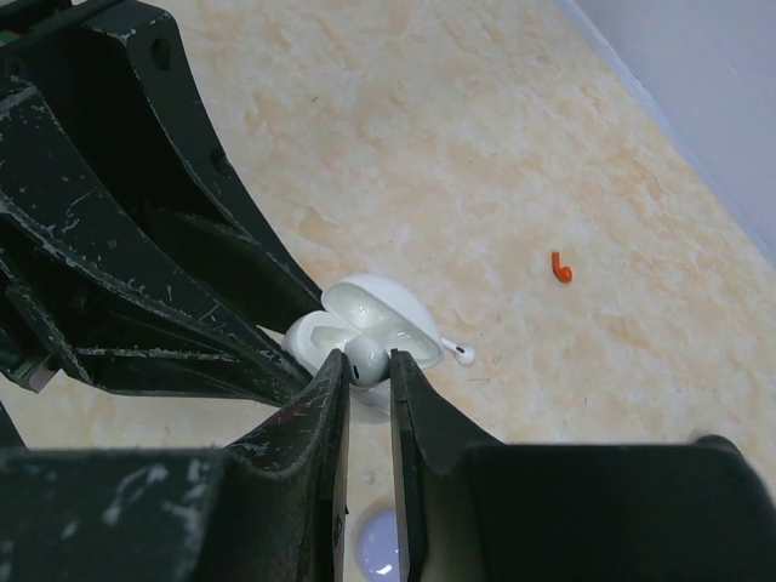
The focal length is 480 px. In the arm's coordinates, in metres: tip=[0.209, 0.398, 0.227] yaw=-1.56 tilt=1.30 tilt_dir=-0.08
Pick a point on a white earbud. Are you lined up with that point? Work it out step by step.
White earbud: at (367, 357)
Going straight down, the gripper lands at: (375, 359)
Error right in the image ~ -0.003 m
Error up in the image ~ 0.001 m
Image right, in the arm's axes = (cos(yaw), sin(yaw)) = (cos(-1.56), sin(-1.56)) = (0.011, -1.000)
Image up, in the arm's axes = (-sin(yaw), cos(yaw)) = (1.000, 0.011)
Move = error right * image right + error up * image up = -0.003 * (0.011, -1.000) + 0.001 * (1.000, 0.011) = (0.001, 0.003) m
Target = tip + move = (0.209, 0.398) + (0.001, 0.003) = (0.210, 0.401) m
Length of the move = sqrt(0.001**2 + 0.003**2) = 0.003 m
Lined up (within 0.02 m)? 0.003 < 0.02, so yes
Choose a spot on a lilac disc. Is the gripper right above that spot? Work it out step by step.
Lilac disc: at (378, 536)
Going straight down, the gripper lands at: (375, 359)
Error right in the image ~ 0.060 m
Error up in the image ~ -0.063 m
Image right, in the arm's axes = (cos(yaw), sin(yaw)) = (cos(-1.56), sin(-1.56)) = (0.011, -1.000)
Image up, in the arm's axes = (-sin(yaw), cos(yaw)) = (1.000, 0.011)
Move = error right * image right + error up * image up = 0.060 * (0.011, -1.000) + (-0.063) * (1.000, 0.011) = (-0.062, -0.061) m
Target = tip + move = (0.209, 0.398) + (-0.062, -0.061) = (0.147, 0.337) m
Length of the move = sqrt((-0.062)**2 + (-0.061)**2) = 0.087 m
Lined up (within 0.02 m)? 0.087 >= 0.02, so no
